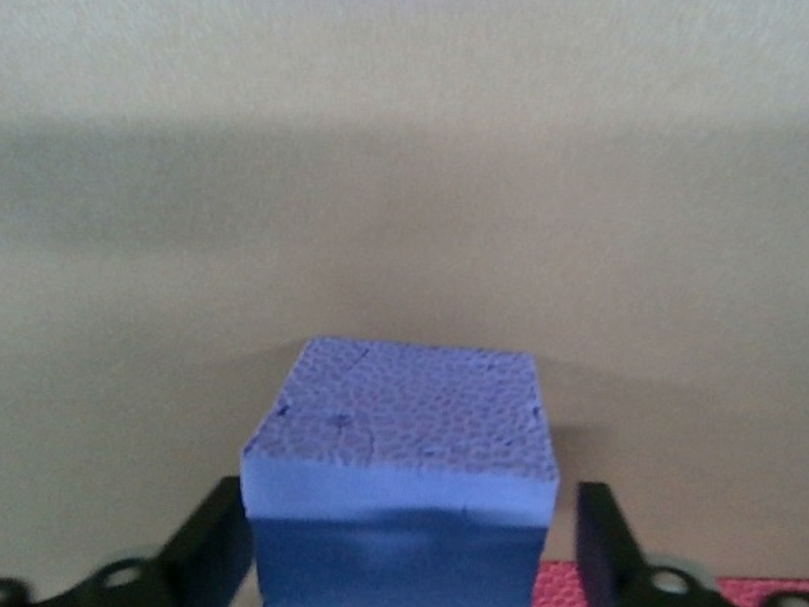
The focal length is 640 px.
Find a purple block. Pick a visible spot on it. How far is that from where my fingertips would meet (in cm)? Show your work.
Where the fingertips would meet: pixel (415, 522), depth ≈ 16.4 cm
Purple block: pixel (402, 497), depth ≈ 11.9 cm
Ahead = object depth − fingertip depth = 11.9 − 16.4 = -4.5 cm
Right of the fingertips ≈ 0.0 cm
Down from the fingertips ≈ -2.2 cm
Total distance = √(ahead² + right² + down²) = √((-4.5)² + 0.0² + (-2.2)²) = 5.0 cm
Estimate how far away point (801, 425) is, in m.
0.176
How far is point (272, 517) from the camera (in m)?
0.121
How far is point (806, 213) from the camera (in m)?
0.156
